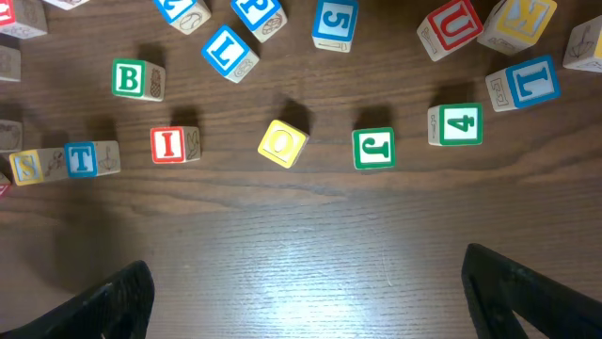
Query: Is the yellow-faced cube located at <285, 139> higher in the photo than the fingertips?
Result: yes
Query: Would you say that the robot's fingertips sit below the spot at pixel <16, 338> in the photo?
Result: no
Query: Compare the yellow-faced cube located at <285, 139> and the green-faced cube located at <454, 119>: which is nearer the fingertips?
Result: yellow-faced cube
